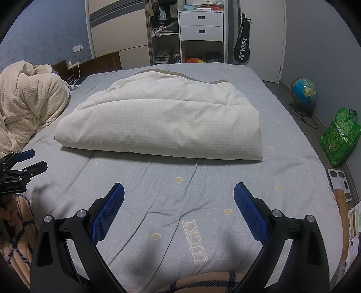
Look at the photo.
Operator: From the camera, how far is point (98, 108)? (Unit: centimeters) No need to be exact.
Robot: approximately 27 cm
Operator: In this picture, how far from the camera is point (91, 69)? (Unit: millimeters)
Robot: approximately 1089 mm
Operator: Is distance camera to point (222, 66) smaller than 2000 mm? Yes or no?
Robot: yes
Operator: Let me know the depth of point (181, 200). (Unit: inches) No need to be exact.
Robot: approximately 9 in
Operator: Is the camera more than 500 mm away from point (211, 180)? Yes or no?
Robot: no
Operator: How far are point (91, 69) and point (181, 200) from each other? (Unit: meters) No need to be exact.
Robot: approximately 1.58 m
